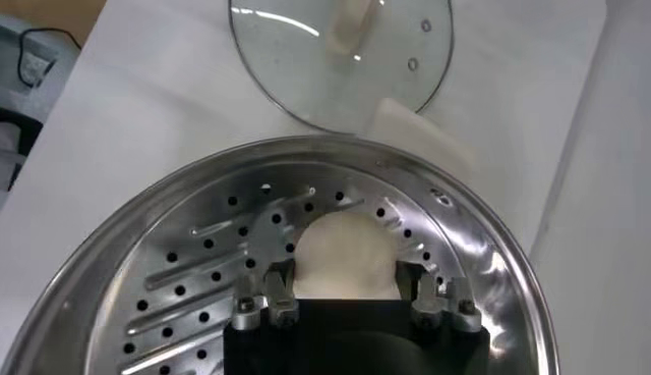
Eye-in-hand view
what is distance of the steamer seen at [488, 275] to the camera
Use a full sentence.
Relative to the camera, the steamer seen at [488, 275] sits at a depth of 219 mm.
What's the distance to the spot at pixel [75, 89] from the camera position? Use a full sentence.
From the viewpoint of this photo, the spot at pixel [75, 89] is 342 mm away.
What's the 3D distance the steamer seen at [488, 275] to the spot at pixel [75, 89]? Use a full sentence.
The steamer seen at [488, 275] and the spot at pixel [75, 89] sit about 420 mm from each other.
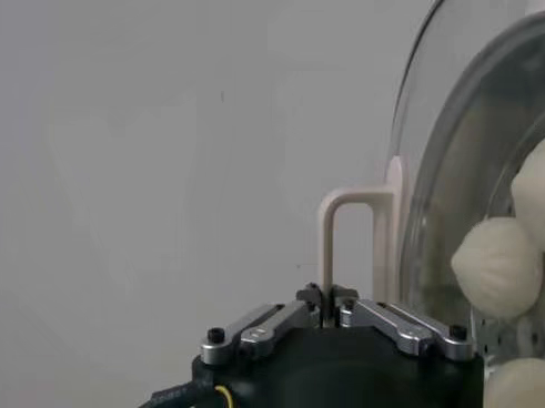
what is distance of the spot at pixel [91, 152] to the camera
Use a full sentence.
Relative to the camera, the spot at pixel [91, 152] sits at a depth of 557 mm.
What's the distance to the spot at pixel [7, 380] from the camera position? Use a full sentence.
From the viewpoint of this photo, the spot at pixel [7, 380] is 598 mm away.
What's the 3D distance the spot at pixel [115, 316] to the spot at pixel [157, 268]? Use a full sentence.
The spot at pixel [115, 316] and the spot at pixel [157, 268] sit about 100 mm from each other.
